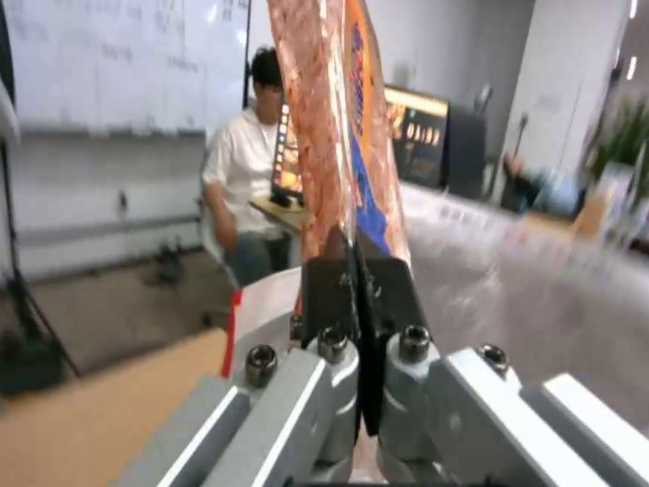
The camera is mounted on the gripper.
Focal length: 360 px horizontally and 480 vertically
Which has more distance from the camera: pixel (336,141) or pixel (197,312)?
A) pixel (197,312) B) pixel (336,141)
A
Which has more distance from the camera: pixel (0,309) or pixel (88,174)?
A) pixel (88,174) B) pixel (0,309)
A
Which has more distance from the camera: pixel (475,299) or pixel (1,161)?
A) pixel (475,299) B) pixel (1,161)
B
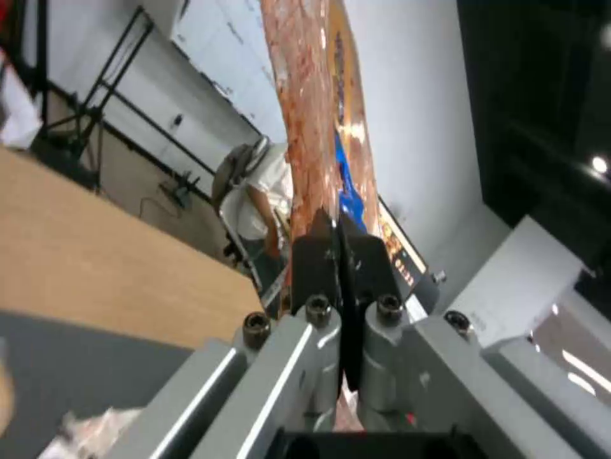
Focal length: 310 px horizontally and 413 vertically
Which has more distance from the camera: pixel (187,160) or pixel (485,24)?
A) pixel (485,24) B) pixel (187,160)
A
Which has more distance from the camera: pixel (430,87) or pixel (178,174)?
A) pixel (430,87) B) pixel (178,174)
A
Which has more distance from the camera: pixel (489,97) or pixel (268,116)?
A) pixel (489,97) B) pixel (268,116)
A
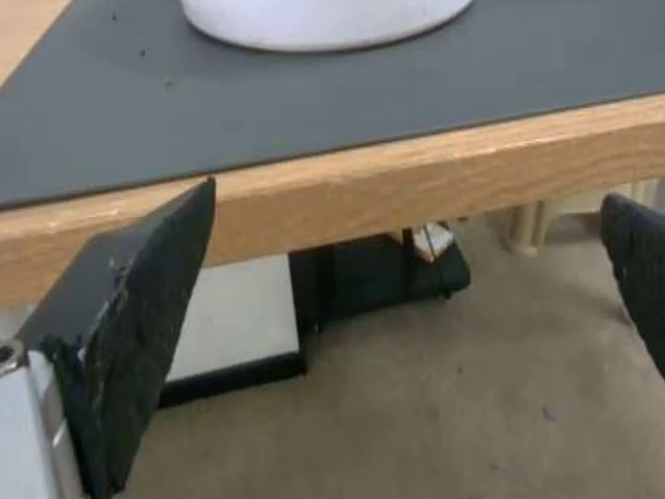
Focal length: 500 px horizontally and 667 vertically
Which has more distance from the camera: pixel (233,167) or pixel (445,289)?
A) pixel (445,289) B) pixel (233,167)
A
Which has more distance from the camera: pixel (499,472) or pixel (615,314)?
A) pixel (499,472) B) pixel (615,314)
B
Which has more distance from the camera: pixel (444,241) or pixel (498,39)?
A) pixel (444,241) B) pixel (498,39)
A
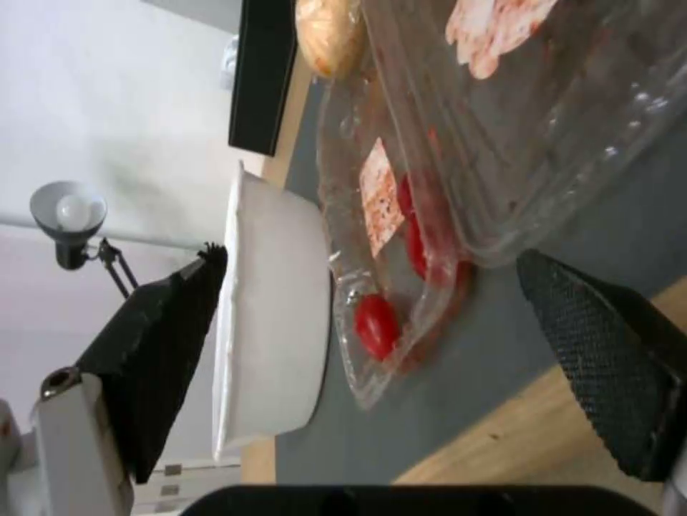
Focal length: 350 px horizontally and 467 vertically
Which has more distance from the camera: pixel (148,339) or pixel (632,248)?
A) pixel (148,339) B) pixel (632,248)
B
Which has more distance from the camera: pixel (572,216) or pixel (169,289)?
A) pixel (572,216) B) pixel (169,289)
A
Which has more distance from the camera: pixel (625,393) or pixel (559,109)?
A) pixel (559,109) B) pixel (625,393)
A
